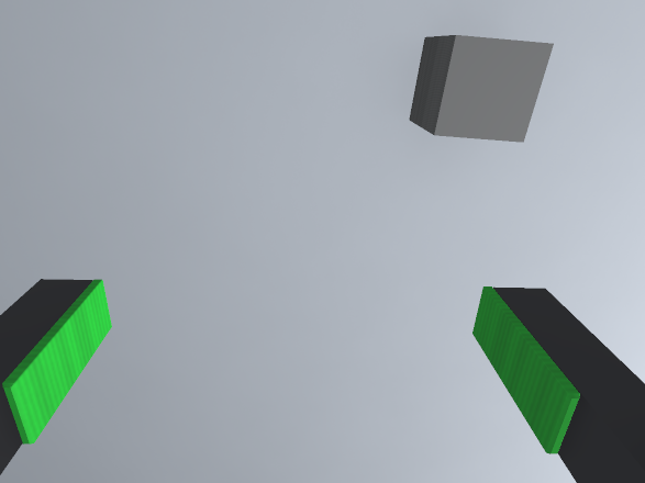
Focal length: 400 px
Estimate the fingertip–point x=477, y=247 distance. Around 15 cm to point x=477, y=247.
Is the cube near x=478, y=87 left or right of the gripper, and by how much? I'd say 7 cm to the right.
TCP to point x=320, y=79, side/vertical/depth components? 1 cm to the right, 4 cm up and 11 cm forward in the hand's frame.
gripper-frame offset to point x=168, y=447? The fingertips need to go 8 cm to the left, 19 cm down and 11 cm forward.
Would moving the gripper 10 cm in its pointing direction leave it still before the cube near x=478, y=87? No
